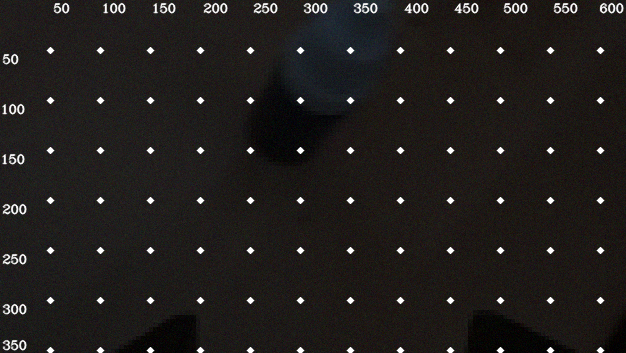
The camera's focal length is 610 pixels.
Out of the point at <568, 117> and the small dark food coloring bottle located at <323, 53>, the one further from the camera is the point at <568, 117>.
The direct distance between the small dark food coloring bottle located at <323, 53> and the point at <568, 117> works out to 10 cm.
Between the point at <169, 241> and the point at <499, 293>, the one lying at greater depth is the point at <499, 293>.
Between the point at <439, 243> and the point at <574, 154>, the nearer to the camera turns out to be the point at <439, 243>.
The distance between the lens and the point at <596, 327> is 16 cm.
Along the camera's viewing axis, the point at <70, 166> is 13 cm out.
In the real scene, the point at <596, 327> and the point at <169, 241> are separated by 11 cm, point to point.
